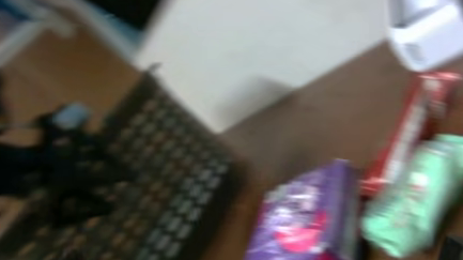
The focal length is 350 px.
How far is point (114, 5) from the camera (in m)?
1.03
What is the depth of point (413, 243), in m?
0.27
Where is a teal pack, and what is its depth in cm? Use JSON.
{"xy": [405, 211], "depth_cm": 28.1}
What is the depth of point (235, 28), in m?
0.78
